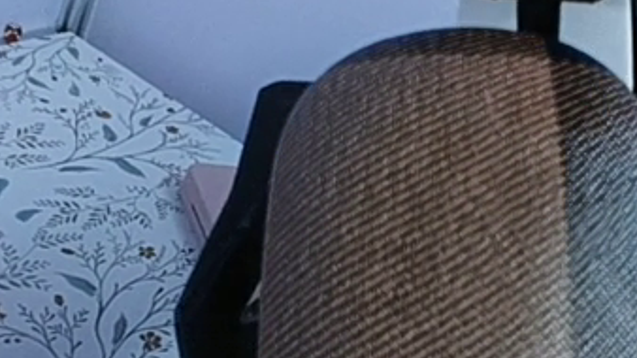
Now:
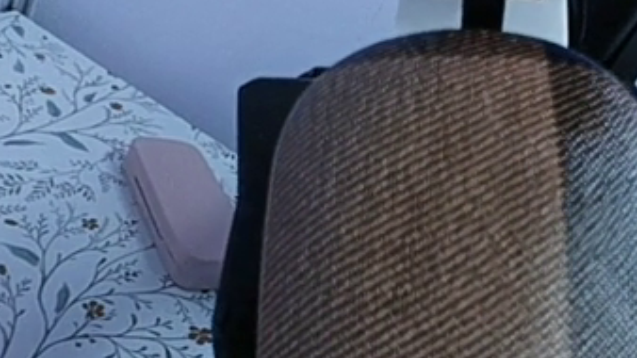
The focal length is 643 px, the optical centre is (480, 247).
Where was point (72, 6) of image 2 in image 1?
[127, 27]
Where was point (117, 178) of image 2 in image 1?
[174, 204]
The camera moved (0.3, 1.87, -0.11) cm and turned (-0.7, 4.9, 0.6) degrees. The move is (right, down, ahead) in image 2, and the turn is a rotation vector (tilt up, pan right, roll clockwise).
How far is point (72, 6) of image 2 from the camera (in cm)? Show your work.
Match in image 1: (127, 27)
Lens distortion: too large to triangulate
Estimated depth ≈ 62.6 cm
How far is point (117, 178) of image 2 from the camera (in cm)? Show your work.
Match in image 1: (174, 204)
Lens distortion: too large to triangulate
Estimated depth ≈ 47.9 cm
